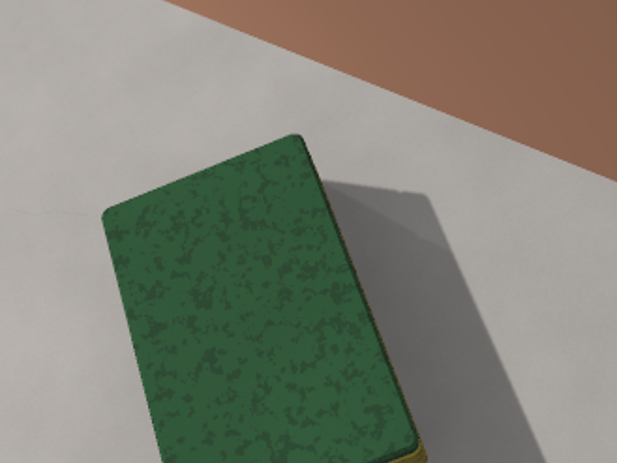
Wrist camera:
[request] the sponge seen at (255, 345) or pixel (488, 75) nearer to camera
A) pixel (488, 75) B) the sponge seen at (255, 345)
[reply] B)
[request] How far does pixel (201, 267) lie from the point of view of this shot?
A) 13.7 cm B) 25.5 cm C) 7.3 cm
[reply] B)
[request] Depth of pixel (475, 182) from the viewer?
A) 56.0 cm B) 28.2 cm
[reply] B)
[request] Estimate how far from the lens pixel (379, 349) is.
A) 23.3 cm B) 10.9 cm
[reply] A)
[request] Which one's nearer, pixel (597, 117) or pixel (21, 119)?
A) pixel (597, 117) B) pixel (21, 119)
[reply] A)
